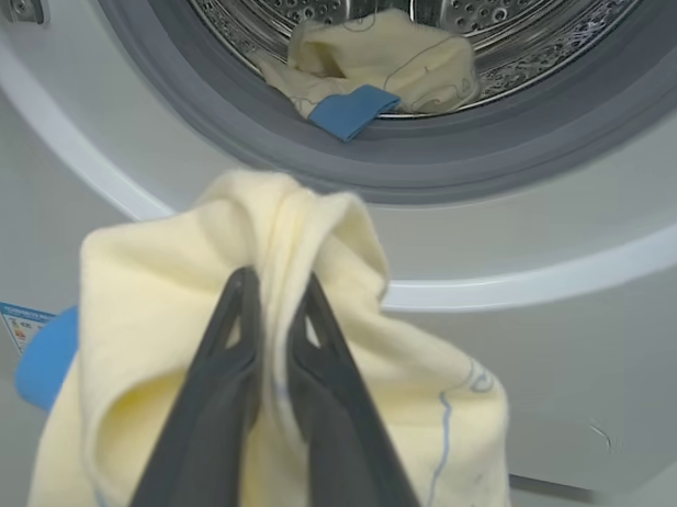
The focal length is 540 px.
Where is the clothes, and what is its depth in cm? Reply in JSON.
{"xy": [383, 63], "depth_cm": 36.8}
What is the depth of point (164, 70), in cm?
29.2
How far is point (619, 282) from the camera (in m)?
0.318
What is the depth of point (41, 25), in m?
0.290
